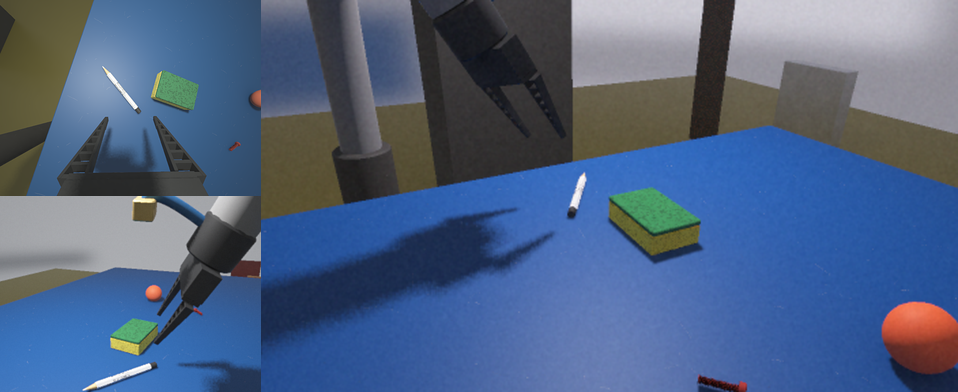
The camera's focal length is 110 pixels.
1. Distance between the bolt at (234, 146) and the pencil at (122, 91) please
Roughly 36.9 centimeters in a straight line.
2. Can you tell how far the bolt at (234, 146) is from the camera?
I'd estimate 32.1 centimeters.
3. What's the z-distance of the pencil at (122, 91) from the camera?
I'd say 25.9 centimeters.
